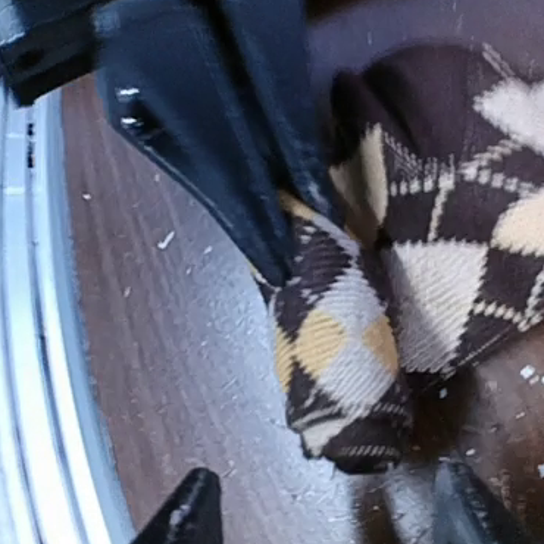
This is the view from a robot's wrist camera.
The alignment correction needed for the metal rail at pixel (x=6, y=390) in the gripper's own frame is 15.3 cm left and 6.5 cm down.
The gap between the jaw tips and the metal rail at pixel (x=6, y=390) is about 18.8 cm.
